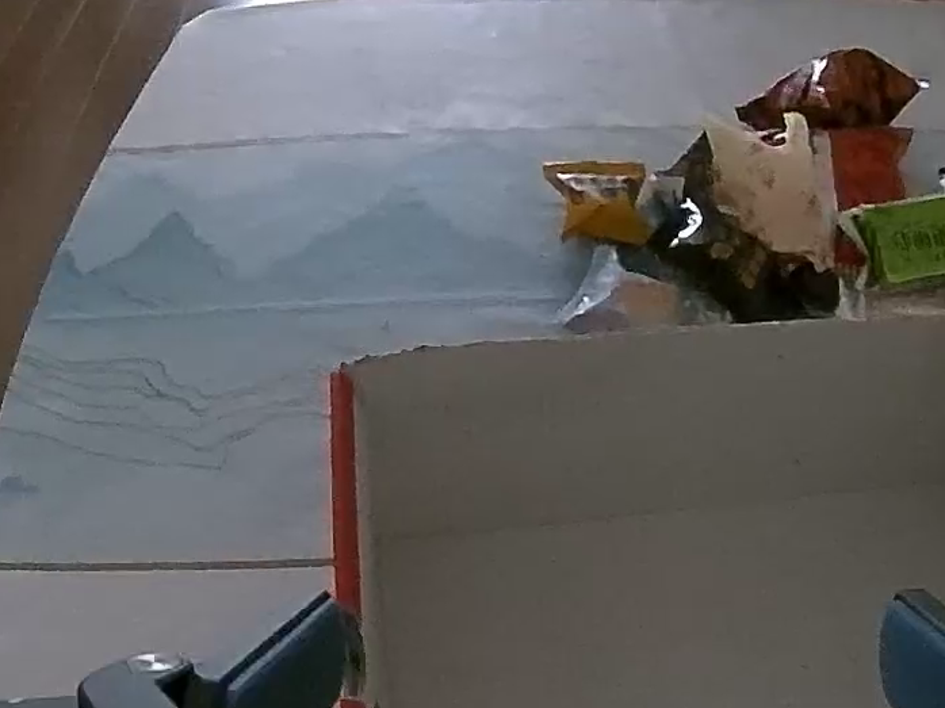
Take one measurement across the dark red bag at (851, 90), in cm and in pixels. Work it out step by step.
Actual size ≈ 9.3 cm
Edge pixels: (766, 90), (921, 90)
Size in the image = 921 − 766 = 155 px
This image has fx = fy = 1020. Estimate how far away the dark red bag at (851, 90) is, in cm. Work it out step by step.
Depth = focal length × actual size ÷ size in the image = 1020 × 9.3 ÷ 155 = 61.2 cm
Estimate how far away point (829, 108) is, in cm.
55.7
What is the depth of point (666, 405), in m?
0.369
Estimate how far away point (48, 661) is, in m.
0.349
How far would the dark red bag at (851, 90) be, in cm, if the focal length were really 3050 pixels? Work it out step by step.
Depth = focal length × actual size ÷ size in the image = 3050 × 9.3 ÷ 155 = 183.0 cm
